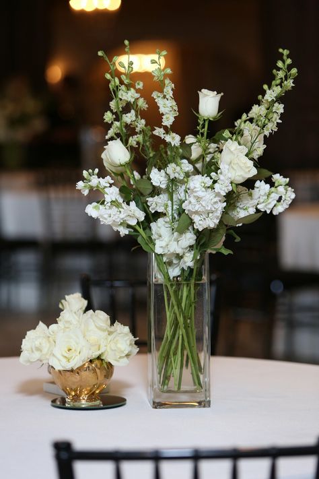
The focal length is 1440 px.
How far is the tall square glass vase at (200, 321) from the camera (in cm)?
268.2
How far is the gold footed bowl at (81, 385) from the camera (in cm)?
269.1
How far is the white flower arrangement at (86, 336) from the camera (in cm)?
267.9
